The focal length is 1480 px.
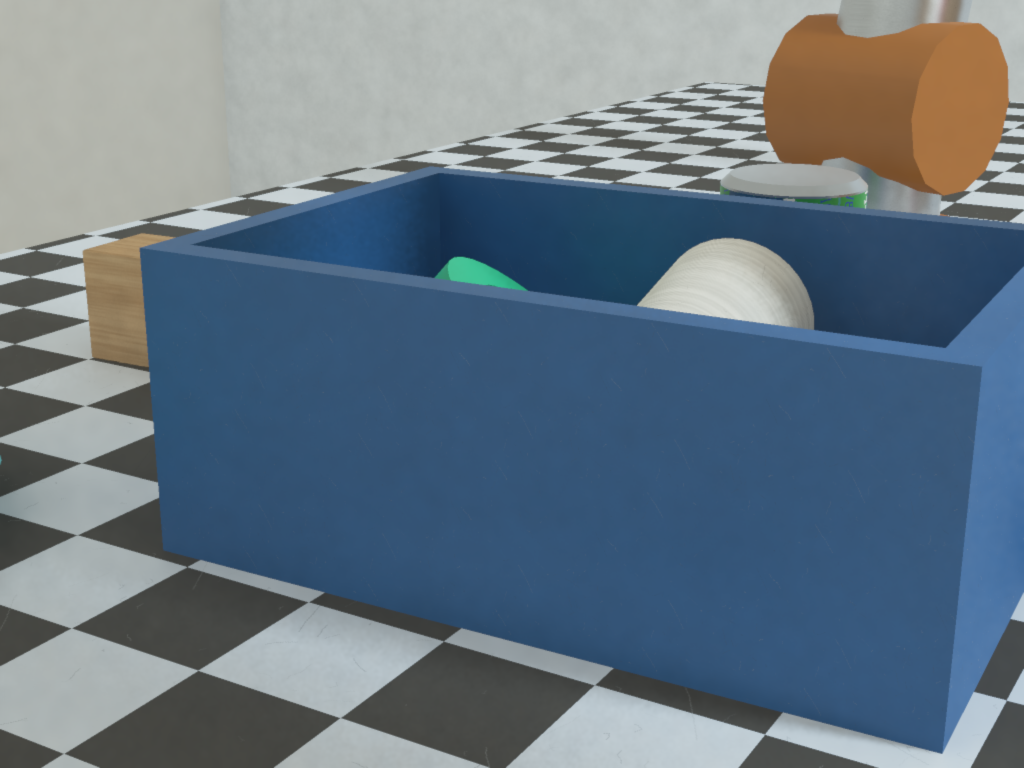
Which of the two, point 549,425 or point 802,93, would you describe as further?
point 802,93

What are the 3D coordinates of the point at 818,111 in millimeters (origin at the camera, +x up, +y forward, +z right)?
(173, 939, 194)

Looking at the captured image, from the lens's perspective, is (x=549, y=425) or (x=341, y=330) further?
(x=341, y=330)

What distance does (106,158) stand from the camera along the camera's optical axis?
3759 mm

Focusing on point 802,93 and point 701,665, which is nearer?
point 701,665

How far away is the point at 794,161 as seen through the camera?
0.985m

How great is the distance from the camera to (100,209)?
12.365ft

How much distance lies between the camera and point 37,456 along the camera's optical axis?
2.208 ft

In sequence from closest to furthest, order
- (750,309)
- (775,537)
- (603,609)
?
(775,537) → (603,609) → (750,309)

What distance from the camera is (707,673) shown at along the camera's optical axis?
1.542ft

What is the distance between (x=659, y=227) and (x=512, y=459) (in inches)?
7.62

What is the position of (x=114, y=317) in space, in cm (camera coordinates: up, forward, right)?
(3.6, 80.2, -21.5)

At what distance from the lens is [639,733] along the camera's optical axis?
449 mm

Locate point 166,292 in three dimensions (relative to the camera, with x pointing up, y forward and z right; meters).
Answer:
(0.033, 0.538, -0.125)

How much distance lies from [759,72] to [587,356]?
2.964 metres

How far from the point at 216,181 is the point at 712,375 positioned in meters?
3.831

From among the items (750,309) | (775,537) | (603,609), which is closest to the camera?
(775,537)

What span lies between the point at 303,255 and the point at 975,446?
29.8cm

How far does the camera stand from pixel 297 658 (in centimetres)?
49.3

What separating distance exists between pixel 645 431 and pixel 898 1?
0.559 meters

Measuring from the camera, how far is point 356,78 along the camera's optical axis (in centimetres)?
385.9

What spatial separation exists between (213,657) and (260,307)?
0.121 m

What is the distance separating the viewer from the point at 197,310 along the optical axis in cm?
53.3
